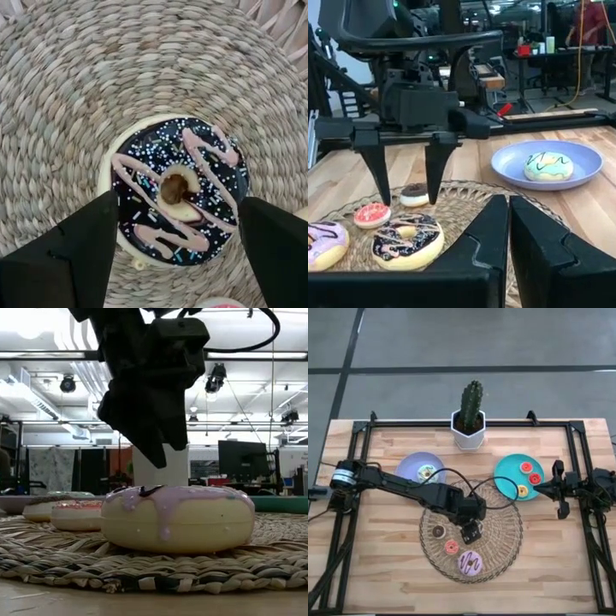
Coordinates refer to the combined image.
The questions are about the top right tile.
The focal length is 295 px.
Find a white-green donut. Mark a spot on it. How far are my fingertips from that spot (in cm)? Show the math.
Where the fingertips would meet: at (512, 211), depth ≈ 10.9 cm
White-green donut: at (547, 166), depth ≈ 48.4 cm
Ahead = object depth - fingertip depth = 48.4 - 10.9 = 37.5 cm
Right of the fingertips ≈ 9.4 cm
Down from the fingertips ≈ -0.9 cm
Distance = sqrt(ahead^2 + right^2 + down^2) = sqrt(37.5^2 + 9.4^2 + (-0.9)^2) = 38.7 cm
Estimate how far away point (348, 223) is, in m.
0.419
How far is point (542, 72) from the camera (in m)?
4.158
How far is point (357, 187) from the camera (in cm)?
53.7
